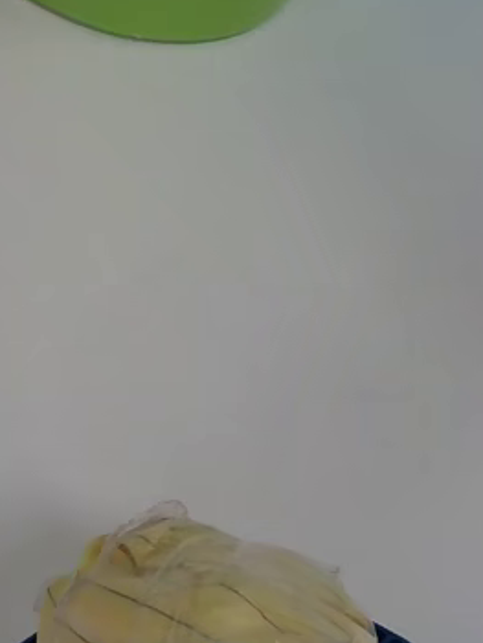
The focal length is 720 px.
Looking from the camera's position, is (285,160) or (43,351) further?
(285,160)

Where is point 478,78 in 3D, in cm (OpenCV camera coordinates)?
(10.8, -11.0, 34.7)

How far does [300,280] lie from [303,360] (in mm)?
32

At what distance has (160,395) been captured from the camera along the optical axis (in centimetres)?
21.3

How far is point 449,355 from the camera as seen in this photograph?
0.25m

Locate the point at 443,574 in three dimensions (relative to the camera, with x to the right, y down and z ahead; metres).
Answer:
(0.060, 0.075, 0.208)

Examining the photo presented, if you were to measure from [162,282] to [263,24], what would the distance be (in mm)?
144

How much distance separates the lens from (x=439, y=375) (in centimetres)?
24.7

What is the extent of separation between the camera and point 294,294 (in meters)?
0.25

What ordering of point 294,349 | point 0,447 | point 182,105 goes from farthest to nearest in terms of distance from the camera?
point 182,105 → point 294,349 → point 0,447

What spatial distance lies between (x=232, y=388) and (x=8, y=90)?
0.438ft

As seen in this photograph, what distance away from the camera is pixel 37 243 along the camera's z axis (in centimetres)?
23.0

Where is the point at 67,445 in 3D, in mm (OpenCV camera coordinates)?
(-48, 34, 196)

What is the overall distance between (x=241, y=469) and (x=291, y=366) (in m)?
0.04

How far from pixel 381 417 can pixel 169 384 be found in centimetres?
6.9

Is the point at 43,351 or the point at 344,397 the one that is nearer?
the point at 43,351

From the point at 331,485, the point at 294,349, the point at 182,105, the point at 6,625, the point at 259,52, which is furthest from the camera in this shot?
the point at 259,52

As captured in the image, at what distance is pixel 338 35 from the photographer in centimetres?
33.2

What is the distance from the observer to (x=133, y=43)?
291mm

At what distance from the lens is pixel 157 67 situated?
288 mm

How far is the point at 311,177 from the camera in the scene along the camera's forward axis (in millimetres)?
281

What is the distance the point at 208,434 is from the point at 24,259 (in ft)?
0.26

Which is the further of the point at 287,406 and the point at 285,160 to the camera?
the point at 285,160
